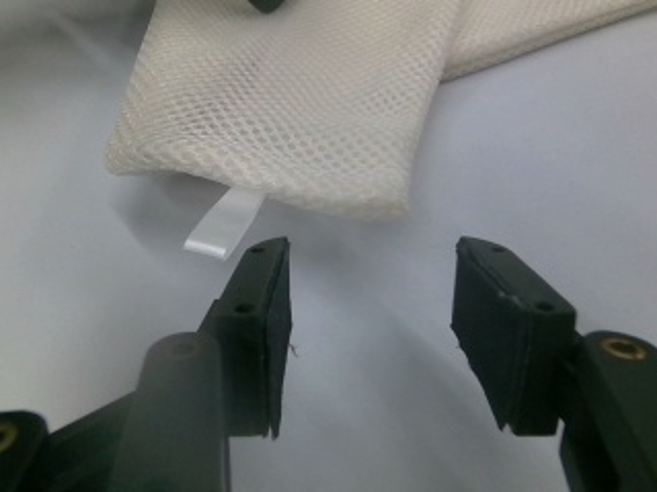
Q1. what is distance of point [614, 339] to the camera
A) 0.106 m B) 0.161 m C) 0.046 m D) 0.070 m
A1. D

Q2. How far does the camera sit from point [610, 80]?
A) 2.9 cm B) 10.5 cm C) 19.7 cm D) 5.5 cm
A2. C

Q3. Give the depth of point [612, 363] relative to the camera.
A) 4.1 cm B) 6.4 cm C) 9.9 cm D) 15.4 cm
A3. B

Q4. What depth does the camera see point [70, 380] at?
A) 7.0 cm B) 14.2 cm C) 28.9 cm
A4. B

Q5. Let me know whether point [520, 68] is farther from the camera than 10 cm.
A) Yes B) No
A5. A

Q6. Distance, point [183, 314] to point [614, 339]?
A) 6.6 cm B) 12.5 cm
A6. B

